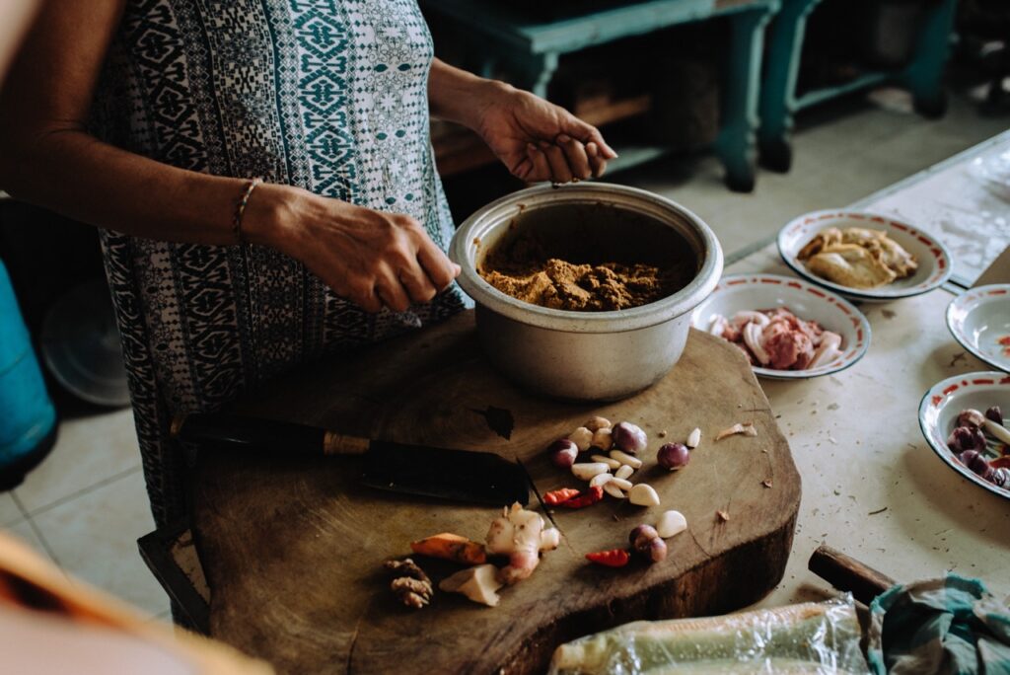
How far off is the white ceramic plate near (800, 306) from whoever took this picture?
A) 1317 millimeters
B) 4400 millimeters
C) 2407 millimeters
A
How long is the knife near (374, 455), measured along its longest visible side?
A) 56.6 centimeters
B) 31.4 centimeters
B
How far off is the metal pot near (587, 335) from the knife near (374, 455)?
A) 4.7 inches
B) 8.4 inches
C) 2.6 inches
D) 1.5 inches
B
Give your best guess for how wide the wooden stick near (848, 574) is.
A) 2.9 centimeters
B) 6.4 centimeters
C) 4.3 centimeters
A
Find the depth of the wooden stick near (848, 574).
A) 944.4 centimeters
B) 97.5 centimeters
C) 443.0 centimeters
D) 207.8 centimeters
B
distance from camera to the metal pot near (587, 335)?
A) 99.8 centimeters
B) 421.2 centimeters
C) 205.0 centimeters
A
